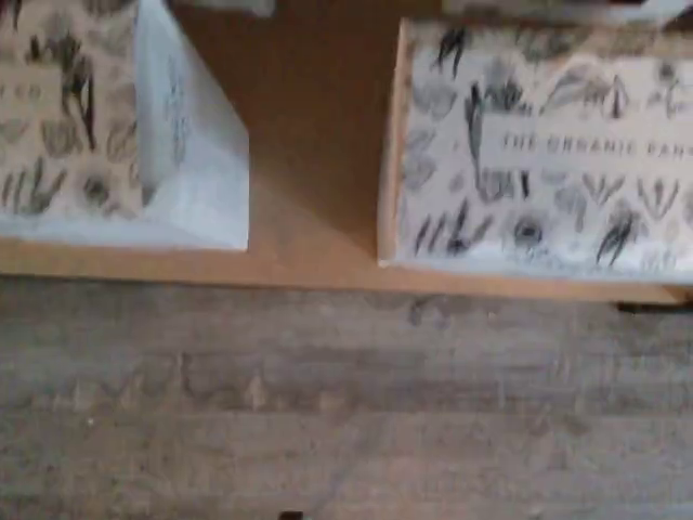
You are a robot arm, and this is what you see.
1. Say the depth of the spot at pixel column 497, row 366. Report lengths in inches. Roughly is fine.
17 in
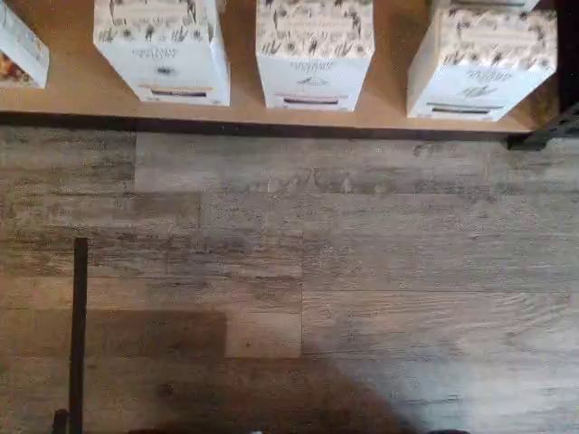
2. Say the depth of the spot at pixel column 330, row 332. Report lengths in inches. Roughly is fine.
30 in
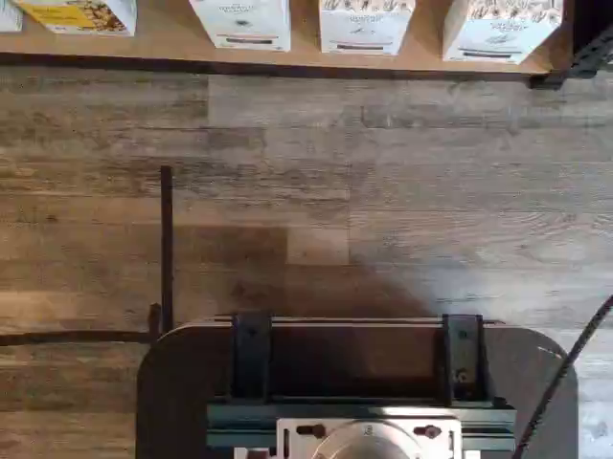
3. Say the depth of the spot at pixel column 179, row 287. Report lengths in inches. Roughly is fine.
39 in
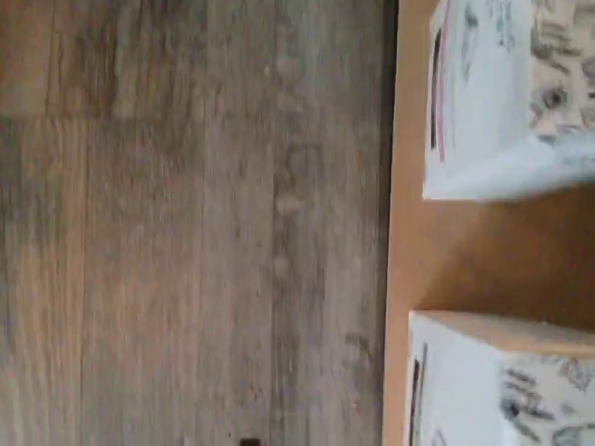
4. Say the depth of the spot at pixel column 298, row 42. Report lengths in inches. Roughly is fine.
17 in
